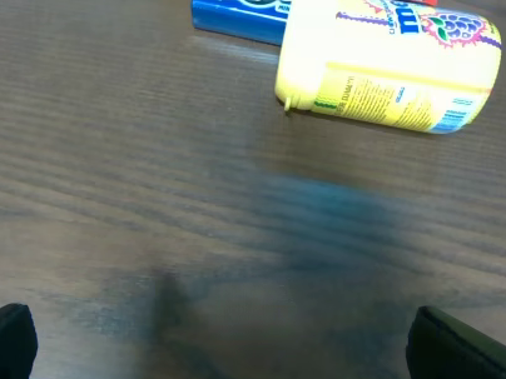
Say the yellow bottle @ [388, 63] is blown rightward. Does it drift toward the edge or the middle of the image?
The edge.
If air were blown at the yellow bottle @ [388, 63] from the outside inward toward the photo's middle, which way would the yellow bottle @ [388, 63] be pushed, right or left?
Left.
